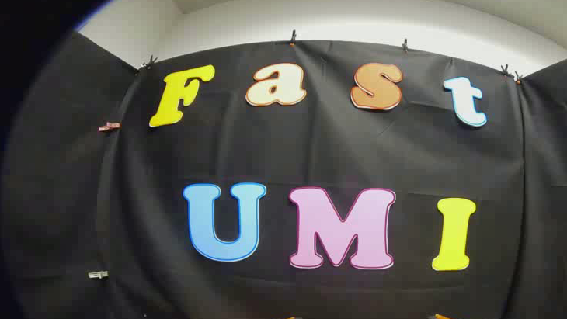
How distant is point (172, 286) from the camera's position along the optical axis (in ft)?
2.75

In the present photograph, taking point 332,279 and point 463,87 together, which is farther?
point 463,87

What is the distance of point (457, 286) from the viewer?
623 millimetres

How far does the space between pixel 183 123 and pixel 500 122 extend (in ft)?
4.30

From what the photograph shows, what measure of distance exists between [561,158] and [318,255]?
1.03 m

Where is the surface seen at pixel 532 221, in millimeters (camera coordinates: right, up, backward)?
(931, -217, -594)

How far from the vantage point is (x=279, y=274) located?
78.0 cm

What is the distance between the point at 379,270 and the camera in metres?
0.71

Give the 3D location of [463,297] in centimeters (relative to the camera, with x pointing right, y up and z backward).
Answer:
(61.7, -55.0, -60.1)

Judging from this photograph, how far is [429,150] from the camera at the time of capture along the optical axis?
0.80 meters

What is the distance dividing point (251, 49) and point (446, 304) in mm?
1436

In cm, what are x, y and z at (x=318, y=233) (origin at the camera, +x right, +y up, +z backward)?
(10.8, -27.4, -79.0)

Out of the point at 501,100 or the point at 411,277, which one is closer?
the point at 411,277

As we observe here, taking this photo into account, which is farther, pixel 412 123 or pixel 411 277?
pixel 412 123

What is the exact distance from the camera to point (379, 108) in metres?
0.88

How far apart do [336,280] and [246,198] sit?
1.450 ft

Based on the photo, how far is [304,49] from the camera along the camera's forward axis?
3.309 ft

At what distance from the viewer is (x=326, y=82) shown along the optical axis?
3.080 feet

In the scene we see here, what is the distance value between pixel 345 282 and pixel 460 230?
0.47 m

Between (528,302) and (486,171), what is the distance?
653 millimetres

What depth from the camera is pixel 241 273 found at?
80.7 centimetres
